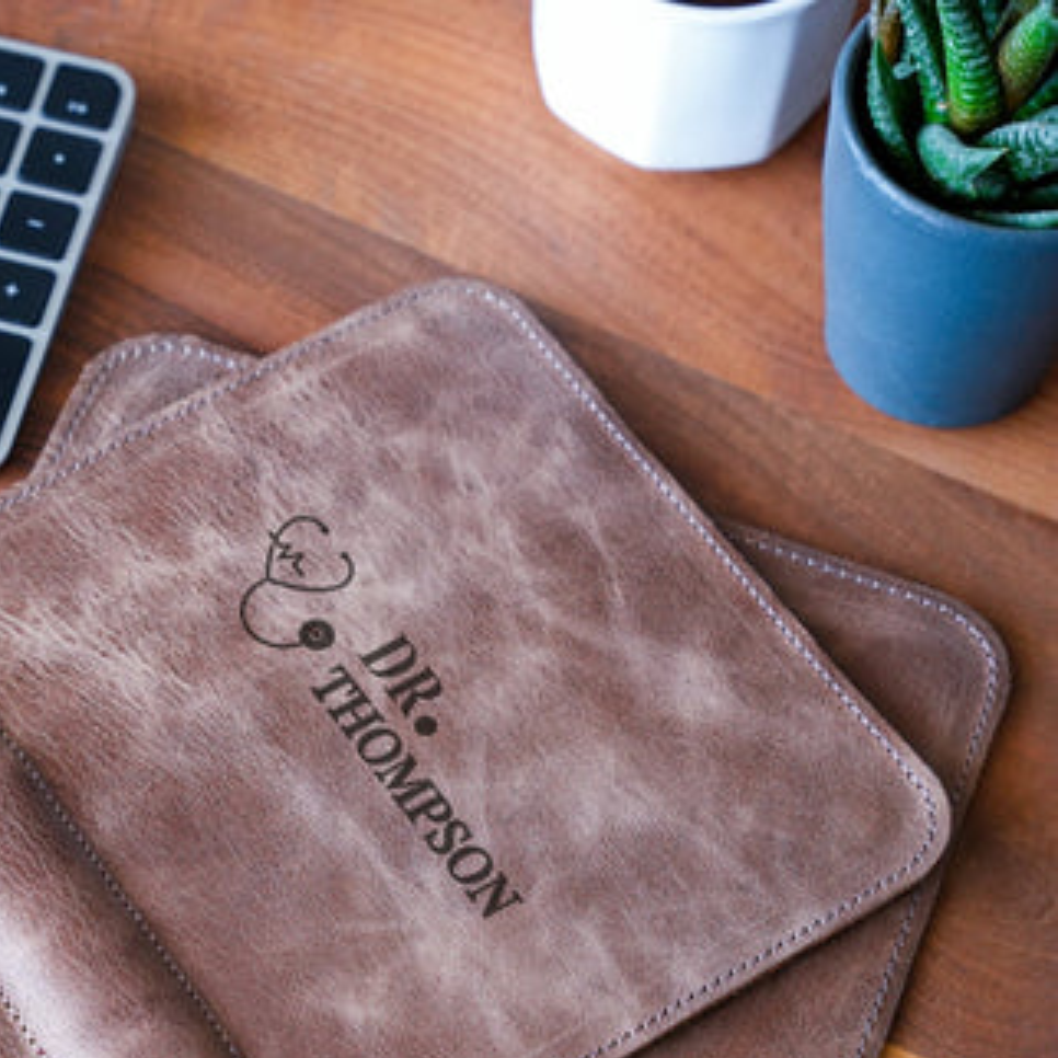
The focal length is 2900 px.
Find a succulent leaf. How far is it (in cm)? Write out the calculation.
Position in the image: (892, 110)
Edges: (875, 47), (908, 169)
Span in the image = √((908 - 875)² + (169 - 47)²) = 126 px
Actual span ≈ 2.5 cm
Distance = focal length · actual span / span in the image = 2900 · 2.5 / 126 = 57.5 cm
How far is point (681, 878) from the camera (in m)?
0.585
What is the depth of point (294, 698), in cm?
59.8
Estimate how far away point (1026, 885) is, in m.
0.604
